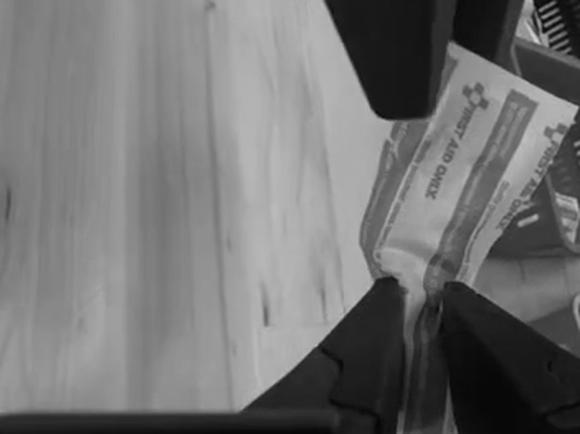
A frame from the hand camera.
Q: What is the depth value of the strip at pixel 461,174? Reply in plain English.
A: Roughly 0.108 m from the viewpoint.
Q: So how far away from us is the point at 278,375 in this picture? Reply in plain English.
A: Its depth is about 0.201 m.
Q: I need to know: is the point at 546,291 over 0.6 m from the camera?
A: No
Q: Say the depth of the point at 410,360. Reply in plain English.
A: The camera is 0.098 m from the point at 410,360.
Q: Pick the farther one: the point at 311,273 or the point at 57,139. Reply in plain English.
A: I'd go with the point at 311,273.
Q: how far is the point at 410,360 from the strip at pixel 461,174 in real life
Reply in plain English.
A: approx 0.039 m
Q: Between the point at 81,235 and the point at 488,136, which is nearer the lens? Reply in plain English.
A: The point at 488,136, it seems.
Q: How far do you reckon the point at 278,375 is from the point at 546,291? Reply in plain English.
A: roughly 0.189 m
